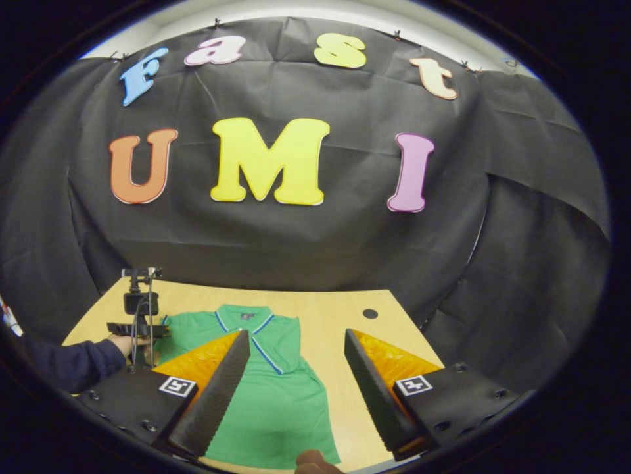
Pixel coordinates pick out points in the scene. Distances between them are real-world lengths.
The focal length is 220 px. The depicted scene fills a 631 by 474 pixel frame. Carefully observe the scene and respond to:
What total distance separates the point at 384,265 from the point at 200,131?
83.1cm

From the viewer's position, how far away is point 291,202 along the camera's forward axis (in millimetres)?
630

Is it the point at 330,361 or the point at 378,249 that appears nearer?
the point at 330,361

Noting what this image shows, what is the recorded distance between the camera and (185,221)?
1.951 ft

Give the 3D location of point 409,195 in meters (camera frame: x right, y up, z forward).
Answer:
(0.327, 0.160, 0.666)

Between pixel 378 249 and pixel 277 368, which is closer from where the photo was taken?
pixel 277 368

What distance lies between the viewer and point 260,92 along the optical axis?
0.504m

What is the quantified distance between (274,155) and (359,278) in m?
0.568

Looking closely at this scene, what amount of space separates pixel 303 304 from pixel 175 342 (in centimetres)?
43.0

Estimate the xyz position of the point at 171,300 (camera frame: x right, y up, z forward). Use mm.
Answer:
(-470, -238, 551)

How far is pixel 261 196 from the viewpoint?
0.612m

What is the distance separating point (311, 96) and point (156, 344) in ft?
3.058

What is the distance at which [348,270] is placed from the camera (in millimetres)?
748

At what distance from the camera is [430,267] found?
0.790m

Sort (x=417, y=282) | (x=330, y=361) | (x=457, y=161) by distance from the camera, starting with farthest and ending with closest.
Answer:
(x=417, y=282)
(x=457, y=161)
(x=330, y=361)

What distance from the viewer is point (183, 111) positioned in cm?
47.4

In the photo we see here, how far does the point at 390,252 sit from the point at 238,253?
0.535 m

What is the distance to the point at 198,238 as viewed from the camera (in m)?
0.621

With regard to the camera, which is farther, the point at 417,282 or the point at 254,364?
the point at 417,282

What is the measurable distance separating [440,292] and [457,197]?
1.633ft

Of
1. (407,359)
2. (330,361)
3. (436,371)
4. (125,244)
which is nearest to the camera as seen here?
(436,371)

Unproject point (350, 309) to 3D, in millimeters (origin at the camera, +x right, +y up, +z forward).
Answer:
(122, -275, 676)

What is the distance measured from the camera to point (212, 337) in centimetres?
44.6
